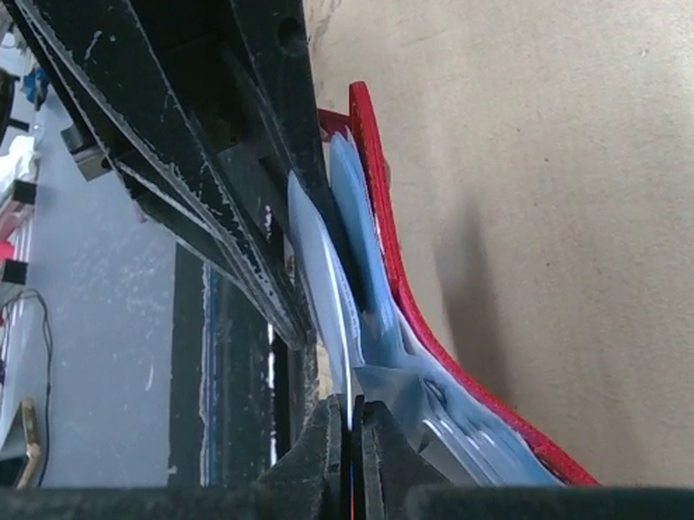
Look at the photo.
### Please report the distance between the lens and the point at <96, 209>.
Approximately 0.597 meters.

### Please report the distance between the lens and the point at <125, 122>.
Approximately 0.149 meters.

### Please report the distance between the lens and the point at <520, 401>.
Approximately 0.215 meters.

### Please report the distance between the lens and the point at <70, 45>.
Approximately 0.138 meters.

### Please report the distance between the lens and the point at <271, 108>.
Approximately 0.161 meters.

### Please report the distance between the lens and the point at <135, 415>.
Approximately 0.441 meters.

